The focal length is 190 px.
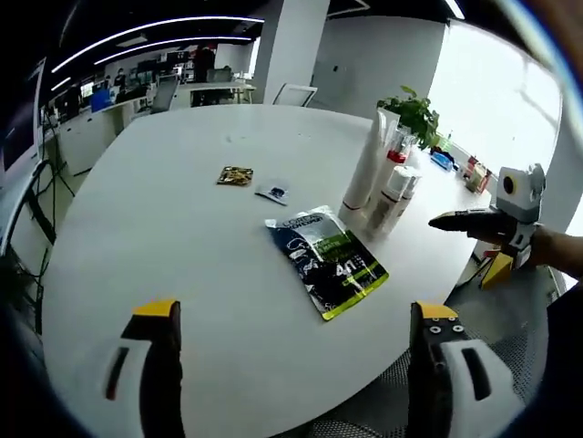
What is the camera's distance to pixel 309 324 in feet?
0.591

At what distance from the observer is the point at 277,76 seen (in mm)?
2213

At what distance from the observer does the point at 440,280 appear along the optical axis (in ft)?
0.816

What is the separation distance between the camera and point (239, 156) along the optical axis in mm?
419

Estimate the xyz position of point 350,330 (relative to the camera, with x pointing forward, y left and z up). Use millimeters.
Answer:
(180, -61, -124)

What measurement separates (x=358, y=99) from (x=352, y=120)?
197.6 cm

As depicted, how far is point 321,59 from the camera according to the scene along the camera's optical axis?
2692mm

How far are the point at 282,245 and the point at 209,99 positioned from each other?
3.362 metres

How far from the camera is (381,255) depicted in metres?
0.271

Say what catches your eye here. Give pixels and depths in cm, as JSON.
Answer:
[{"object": "skincare bottles", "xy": [390, 192], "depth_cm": 23.6}, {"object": "potted plant", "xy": [416, 109], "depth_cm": 69.2}, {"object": "round white counter", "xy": [164, 228], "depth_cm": 23.1}]

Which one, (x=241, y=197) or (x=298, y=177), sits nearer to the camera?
(x=241, y=197)

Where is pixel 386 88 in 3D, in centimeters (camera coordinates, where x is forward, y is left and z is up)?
(203.4, -129.8, 182.9)

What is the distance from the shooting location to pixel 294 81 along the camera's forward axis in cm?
239.2

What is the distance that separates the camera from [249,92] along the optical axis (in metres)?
2.139

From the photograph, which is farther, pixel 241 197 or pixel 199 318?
pixel 241 197

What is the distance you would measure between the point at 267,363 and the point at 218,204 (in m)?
0.235

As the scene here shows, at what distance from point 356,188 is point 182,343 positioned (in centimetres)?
29.2

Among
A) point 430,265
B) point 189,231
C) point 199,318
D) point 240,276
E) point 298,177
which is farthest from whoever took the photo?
point 298,177
